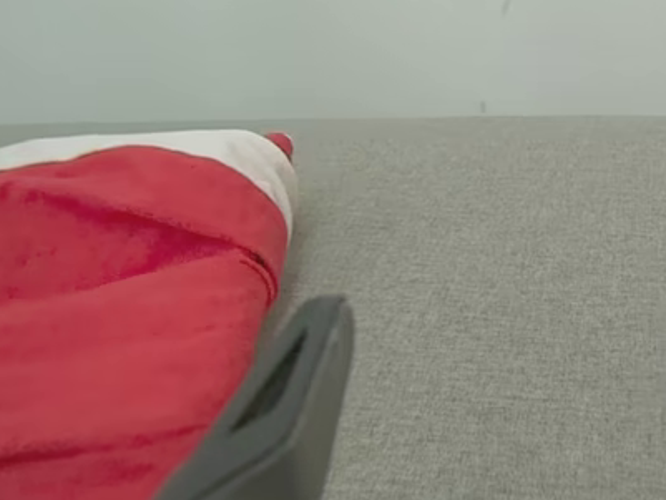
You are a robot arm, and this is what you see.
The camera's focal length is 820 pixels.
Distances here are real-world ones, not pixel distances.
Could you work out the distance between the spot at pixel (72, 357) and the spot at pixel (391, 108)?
Approximately 512 millimetres.
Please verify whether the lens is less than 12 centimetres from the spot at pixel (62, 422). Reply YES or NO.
NO
